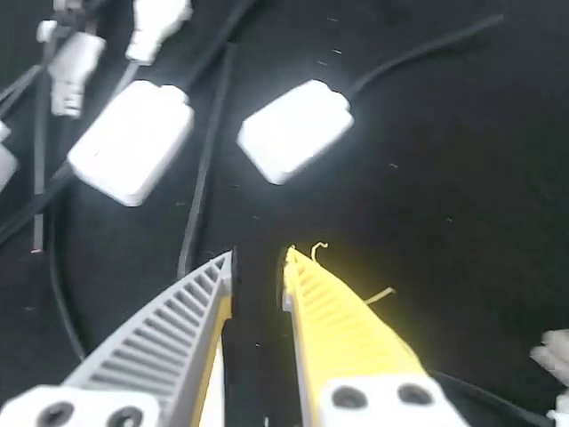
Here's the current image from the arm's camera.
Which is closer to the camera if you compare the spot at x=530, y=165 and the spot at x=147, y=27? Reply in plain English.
Of the spot at x=530, y=165 and the spot at x=147, y=27, the one in front from the camera's view is the spot at x=147, y=27.
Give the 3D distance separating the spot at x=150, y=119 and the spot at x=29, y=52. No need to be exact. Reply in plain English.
Measured in 3D, the distance from the spot at x=150, y=119 to the spot at x=29, y=52 is 7 centimetres.
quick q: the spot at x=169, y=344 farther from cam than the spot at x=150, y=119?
No
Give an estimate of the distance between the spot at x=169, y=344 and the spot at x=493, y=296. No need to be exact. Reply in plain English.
The real-world distance between the spot at x=169, y=344 and the spot at x=493, y=296 is approximately 17 centimetres.
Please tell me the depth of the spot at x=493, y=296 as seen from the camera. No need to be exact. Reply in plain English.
The camera sees the spot at x=493, y=296 at a depth of 20 centimetres.
